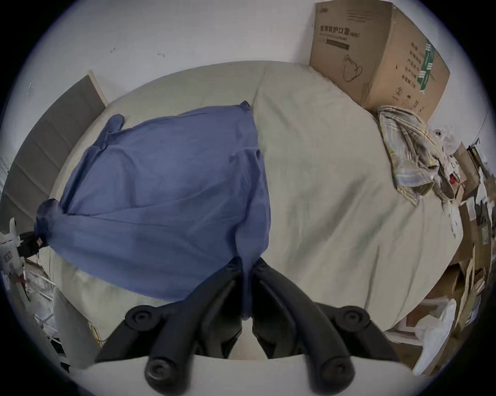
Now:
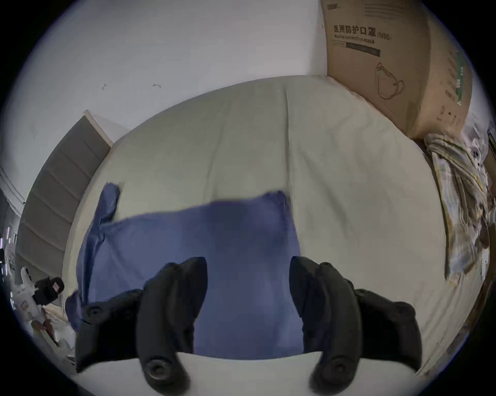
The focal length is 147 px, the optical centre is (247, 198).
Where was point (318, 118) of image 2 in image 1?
[284, 84]
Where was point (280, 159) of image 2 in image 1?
[250, 98]
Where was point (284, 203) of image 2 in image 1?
[248, 113]
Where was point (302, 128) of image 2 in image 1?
[270, 87]
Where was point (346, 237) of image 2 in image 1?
[288, 130]
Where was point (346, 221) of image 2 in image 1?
[289, 124]
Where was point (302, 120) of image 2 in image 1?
[272, 84]
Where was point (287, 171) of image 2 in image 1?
[254, 102]
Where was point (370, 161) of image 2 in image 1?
[316, 106]
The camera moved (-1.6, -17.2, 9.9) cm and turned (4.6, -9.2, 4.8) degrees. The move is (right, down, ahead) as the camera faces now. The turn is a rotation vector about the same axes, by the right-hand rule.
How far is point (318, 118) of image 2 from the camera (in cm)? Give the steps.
Same point in image 1: (284, 84)
Lens distortion: too large to triangulate
Depth by eye ≈ 29.8 cm
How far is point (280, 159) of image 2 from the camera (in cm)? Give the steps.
Same point in image 1: (250, 98)
Lens distortion: too large to triangulate
Depth by eye ≈ 24.8 cm
